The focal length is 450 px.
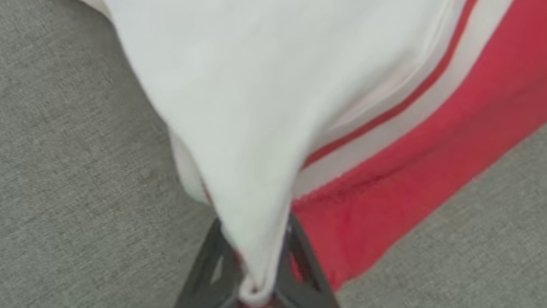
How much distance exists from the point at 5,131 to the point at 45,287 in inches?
2.27

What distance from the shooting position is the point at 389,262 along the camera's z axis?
6.38 inches

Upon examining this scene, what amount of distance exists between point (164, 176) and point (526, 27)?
12.7 cm

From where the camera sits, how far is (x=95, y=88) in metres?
0.160

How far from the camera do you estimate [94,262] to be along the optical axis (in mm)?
147

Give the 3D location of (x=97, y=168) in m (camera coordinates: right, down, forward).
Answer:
(-0.062, 0.005, 0.154)

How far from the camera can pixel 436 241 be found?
0.544 feet

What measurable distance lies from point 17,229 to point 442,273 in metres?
0.153

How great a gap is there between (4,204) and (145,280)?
5.6 centimetres

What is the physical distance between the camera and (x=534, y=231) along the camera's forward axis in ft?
0.567

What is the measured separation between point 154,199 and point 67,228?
3.2 cm

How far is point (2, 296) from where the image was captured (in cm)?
14.0

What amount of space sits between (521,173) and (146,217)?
0.142 m

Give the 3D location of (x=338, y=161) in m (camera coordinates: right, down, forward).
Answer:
(0.018, 0.002, 0.126)

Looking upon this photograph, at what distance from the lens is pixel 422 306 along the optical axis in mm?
161

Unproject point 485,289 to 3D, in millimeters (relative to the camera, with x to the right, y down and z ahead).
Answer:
(78, 50, 166)

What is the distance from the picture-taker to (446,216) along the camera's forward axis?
0.168m

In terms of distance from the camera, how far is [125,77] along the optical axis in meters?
0.162
